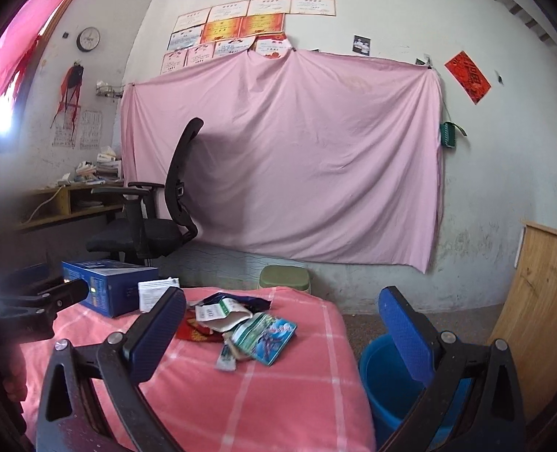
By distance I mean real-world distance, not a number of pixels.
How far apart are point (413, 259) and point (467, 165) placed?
2.116 feet

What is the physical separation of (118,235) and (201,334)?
0.697 m

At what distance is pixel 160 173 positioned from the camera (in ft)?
3.682

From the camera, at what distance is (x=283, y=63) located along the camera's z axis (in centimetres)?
94.9

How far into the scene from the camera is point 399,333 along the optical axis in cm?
8.0

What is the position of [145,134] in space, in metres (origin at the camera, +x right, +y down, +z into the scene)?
(-0.791, -0.546, 1.084)

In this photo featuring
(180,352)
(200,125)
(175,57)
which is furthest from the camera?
(175,57)

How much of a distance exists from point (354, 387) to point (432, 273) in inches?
45.80

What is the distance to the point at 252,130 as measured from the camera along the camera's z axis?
3.393 feet

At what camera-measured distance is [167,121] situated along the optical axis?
106.6cm

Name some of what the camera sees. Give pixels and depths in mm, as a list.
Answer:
- colourful wrapper (268, 338): 262 mm
- green-and-white carton (217, 311): 293 mm
- blue basin (389, 380): 345 mm

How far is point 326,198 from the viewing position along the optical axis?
1027mm

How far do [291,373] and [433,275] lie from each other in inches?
47.64

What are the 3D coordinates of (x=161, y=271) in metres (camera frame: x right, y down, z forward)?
(-0.765, 0.297, 1.304)

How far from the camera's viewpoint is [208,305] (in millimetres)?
330

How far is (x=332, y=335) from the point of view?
0.301 metres

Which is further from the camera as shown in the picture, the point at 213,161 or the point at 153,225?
the point at 213,161
